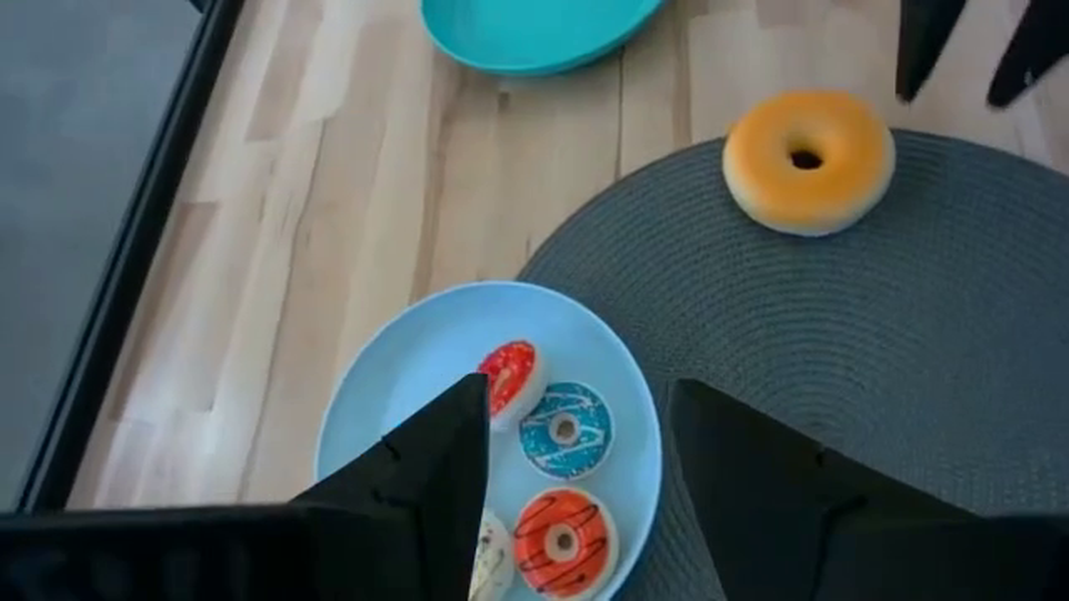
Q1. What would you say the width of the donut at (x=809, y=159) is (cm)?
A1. 8.1 cm

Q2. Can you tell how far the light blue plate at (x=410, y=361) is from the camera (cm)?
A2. 31.5 cm

